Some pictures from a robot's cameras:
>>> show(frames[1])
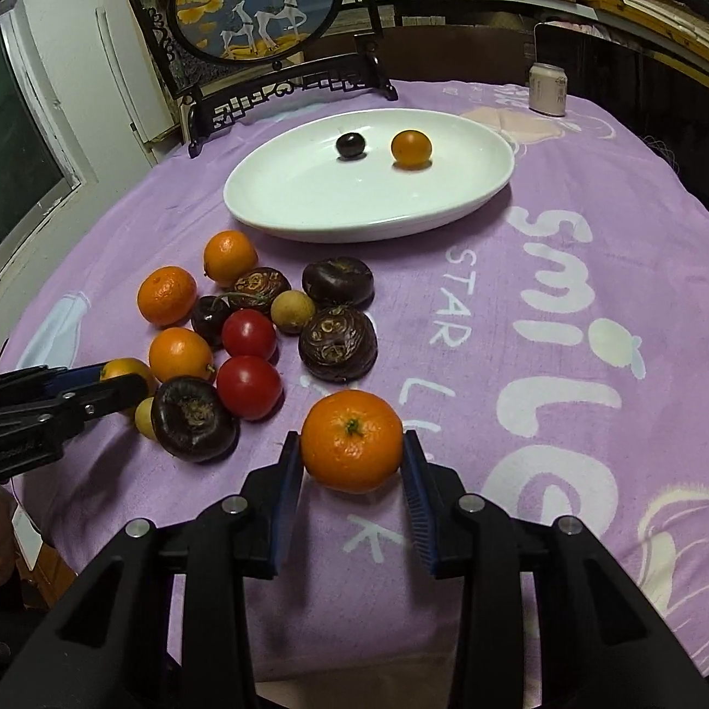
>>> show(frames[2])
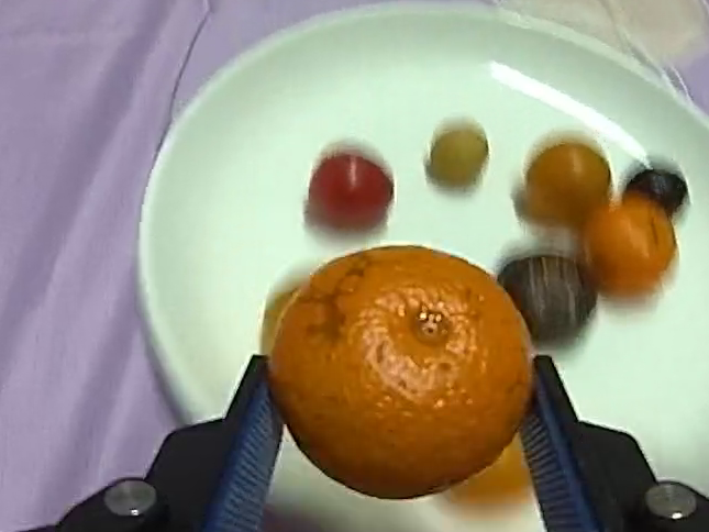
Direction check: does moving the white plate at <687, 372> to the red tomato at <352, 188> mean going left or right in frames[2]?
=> Left
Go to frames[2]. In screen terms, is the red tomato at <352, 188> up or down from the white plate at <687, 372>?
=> Up
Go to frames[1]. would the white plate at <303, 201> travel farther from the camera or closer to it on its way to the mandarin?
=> Closer
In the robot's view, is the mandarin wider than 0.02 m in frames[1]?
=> Yes
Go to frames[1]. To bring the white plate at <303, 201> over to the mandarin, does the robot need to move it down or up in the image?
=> Down
